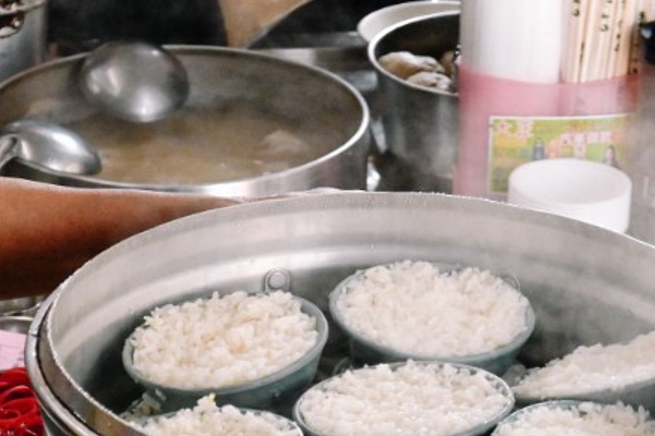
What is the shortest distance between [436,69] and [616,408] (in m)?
1.41

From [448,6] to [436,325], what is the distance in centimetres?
165

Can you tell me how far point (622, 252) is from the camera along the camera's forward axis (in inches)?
71.6

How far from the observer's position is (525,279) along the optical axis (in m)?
1.92

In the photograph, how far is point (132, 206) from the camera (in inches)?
81.1

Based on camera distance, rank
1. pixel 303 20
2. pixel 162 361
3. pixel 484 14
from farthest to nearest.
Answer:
pixel 303 20 > pixel 484 14 > pixel 162 361

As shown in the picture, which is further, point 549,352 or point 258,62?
point 258,62

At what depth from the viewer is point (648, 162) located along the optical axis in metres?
2.69

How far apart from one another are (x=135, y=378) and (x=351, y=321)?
0.88 feet

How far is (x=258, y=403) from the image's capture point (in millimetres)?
1768

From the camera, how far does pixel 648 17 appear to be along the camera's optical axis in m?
2.73

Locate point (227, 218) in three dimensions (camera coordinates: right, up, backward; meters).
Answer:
(-0.12, 0.00, -1.86)

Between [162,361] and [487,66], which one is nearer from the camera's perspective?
[162,361]

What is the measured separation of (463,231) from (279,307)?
0.77ft

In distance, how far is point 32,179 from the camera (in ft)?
8.87

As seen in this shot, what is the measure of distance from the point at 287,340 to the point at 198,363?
0.11m

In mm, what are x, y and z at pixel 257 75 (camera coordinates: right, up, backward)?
(-137, 274, -3143)

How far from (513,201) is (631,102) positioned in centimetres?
28

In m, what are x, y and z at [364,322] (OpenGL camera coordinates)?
(0.04, -0.12, -1.86)

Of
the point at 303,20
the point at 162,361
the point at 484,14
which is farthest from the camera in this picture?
the point at 303,20

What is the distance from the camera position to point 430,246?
1922 millimetres

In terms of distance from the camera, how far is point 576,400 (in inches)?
68.7

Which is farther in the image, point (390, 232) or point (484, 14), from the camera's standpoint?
point (484, 14)
